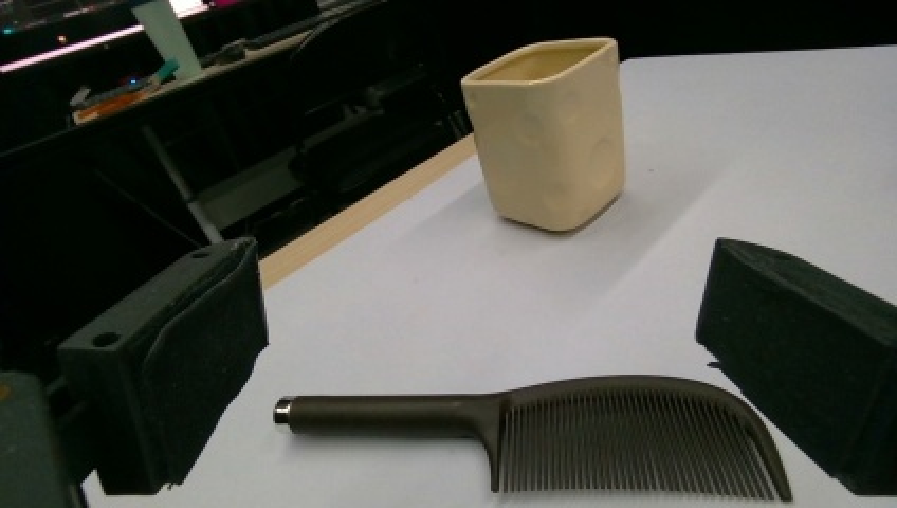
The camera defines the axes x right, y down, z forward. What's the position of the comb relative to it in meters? (0.043, 0.077, 0.195)
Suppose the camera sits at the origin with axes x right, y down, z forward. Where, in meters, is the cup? (0.061, -0.073, 0.275)
